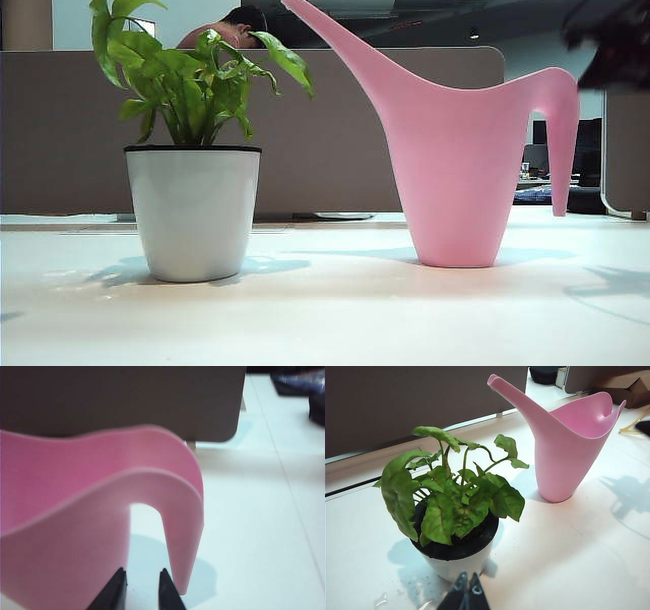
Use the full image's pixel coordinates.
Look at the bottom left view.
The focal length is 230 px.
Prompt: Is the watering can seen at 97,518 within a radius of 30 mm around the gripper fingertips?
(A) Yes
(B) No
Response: B

